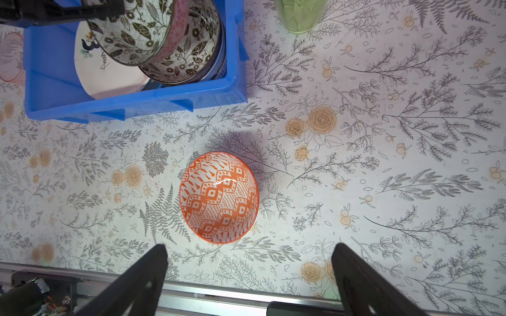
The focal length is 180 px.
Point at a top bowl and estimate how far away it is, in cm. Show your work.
Location: (139, 36)
Edge pixels: (93, 33), (184, 33)
Apparent size = 184 - 93 = 91 px
Real size ~ 9.7 cm
Depth = focal length * real size / apparent size = 180 * 9.7 / 91 = 19.2 cm
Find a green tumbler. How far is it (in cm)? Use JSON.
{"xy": [299, 13], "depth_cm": 23.0}
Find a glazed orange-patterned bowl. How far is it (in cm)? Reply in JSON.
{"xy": [218, 191], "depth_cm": 29.2}
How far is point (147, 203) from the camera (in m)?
0.341
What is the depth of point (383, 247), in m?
0.241
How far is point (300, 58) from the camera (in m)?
0.277
